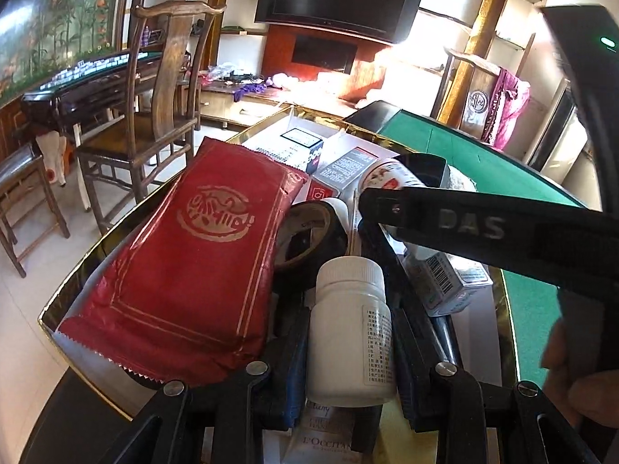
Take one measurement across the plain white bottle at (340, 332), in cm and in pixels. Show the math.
Actual size ≈ 3.0 cm
Opposite edges: (309, 332), (391, 332)
Apparent size = 391 − 309 = 82 px
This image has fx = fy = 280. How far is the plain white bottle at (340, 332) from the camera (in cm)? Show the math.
Depth = focal length × actual size ÷ apparent size = 280 × 3.0 ÷ 82 = 10.2 cm
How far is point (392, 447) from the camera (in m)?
0.10
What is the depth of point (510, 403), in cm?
6.3
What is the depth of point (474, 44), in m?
1.48
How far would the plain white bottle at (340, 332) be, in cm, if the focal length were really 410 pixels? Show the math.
Depth = focal length × actual size ÷ apparent size = 410 × 3.0 ÷ 82 = 15.0 cm
